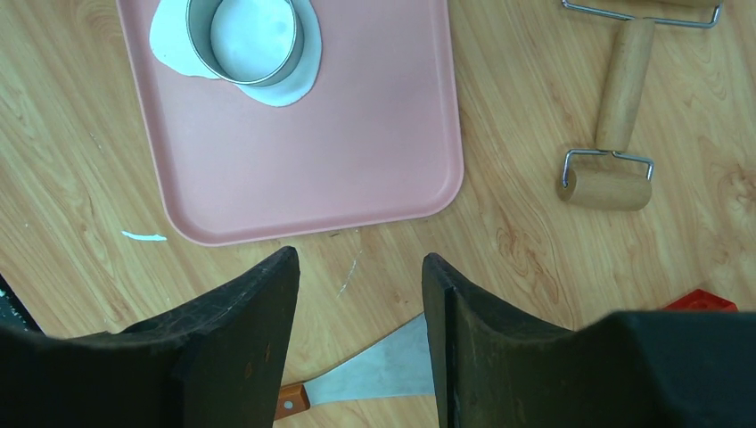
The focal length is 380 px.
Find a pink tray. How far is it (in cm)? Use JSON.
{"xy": [340, 160], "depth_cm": 28.8}
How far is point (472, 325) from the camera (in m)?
0.078
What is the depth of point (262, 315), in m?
0.096
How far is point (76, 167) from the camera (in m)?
0.281
